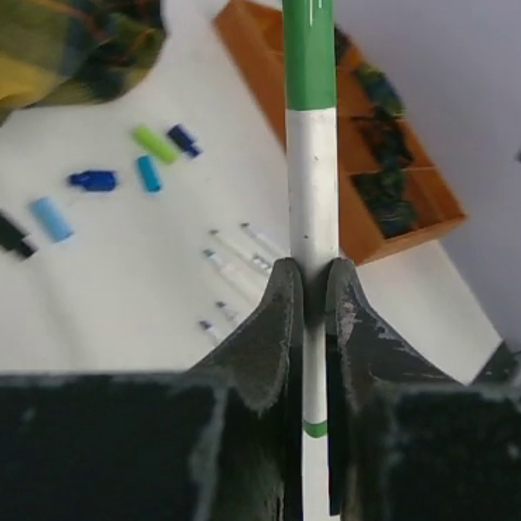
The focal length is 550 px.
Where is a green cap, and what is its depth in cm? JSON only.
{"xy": [309, 54], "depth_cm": 12.9}
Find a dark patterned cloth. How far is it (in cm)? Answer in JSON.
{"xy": [3, 10], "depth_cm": 28.6}
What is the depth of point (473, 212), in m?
0.816
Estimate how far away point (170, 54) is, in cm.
56.9
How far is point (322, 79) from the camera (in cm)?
13.1
